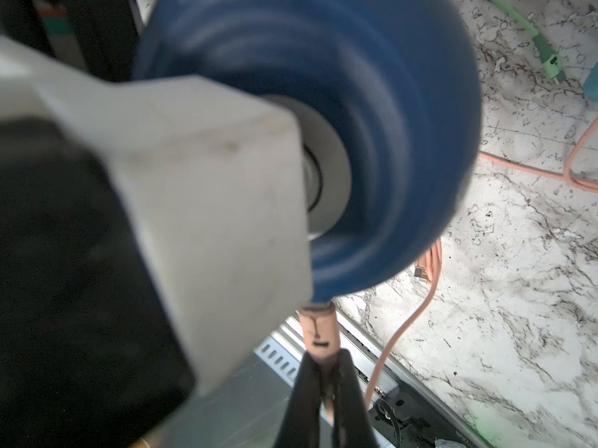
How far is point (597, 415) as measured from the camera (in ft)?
0.859

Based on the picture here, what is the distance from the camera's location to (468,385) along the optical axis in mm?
296

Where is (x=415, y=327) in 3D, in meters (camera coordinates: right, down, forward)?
(0.126, 0.103, 0.294)

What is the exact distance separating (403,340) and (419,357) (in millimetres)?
25

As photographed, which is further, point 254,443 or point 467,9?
point 254,443

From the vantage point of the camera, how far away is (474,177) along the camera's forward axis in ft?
0.761

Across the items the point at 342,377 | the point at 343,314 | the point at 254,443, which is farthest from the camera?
the point at 254,443

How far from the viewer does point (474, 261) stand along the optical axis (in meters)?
0.254

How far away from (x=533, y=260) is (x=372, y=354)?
0.615 ft

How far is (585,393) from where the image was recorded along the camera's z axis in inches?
10.18

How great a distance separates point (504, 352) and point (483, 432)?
0.343 ft

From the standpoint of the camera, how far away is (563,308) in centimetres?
24.1

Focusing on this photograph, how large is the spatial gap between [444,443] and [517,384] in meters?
0.109

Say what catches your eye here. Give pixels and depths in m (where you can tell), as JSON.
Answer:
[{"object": "salmon plug", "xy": [317, 328], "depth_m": 0.083}, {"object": "salmon cable", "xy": [585, 184]}, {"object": "navy blue grinder", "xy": [369, 118]}]

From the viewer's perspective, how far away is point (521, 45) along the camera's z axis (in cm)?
19.3

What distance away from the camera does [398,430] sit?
0.334m

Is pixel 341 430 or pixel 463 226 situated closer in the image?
pixel 341 430

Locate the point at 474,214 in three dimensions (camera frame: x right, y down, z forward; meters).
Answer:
(0.161, -0.008, 0.241)
